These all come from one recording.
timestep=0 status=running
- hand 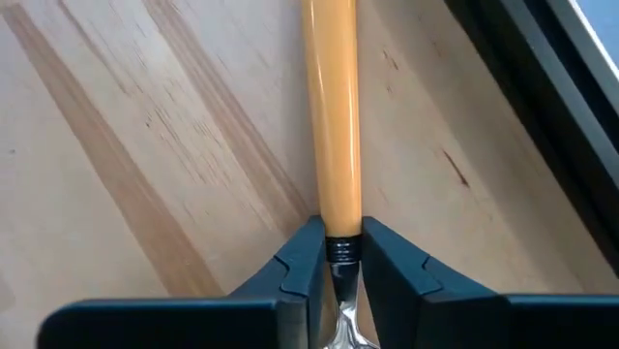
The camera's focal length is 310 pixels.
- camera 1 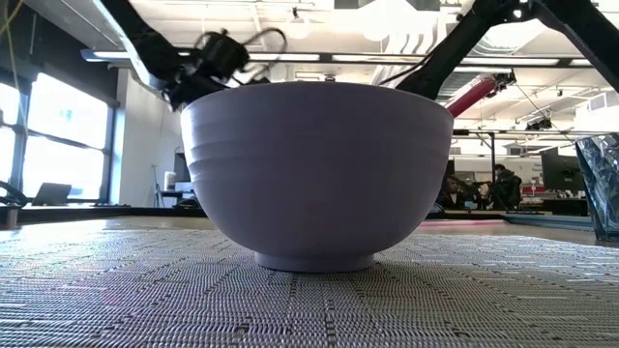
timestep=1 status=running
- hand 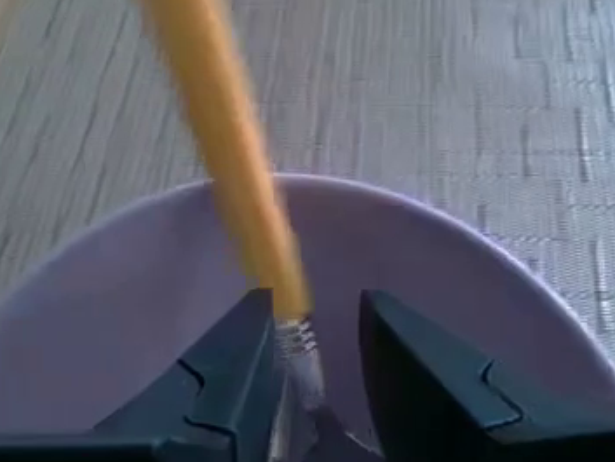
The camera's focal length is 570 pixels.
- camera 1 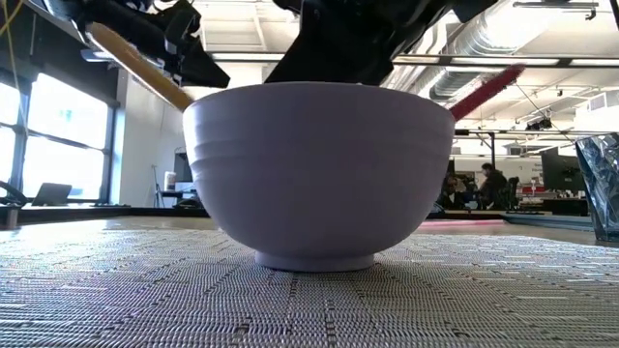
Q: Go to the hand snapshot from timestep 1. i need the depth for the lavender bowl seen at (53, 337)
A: ~12.9 cm
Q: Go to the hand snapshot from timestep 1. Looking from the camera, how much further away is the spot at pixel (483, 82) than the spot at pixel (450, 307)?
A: ~10.5 cm
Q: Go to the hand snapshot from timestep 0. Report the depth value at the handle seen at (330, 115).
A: ~9.1 cm
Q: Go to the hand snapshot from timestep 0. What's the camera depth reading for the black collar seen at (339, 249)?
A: ~9.5 cm
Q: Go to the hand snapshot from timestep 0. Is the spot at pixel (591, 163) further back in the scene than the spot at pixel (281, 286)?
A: yep
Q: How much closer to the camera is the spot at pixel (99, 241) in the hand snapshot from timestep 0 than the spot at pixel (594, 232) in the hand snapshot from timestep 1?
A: 10.2 cm
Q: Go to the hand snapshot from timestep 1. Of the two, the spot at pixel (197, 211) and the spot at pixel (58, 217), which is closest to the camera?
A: the spot at pixel (197, 211)
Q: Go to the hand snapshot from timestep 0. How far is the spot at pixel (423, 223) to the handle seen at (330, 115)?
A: ~4.7 cm
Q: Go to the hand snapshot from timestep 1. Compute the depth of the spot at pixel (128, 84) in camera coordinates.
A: ~25.4 cm
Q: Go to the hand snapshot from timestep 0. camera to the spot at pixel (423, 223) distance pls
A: ~10.3 cm
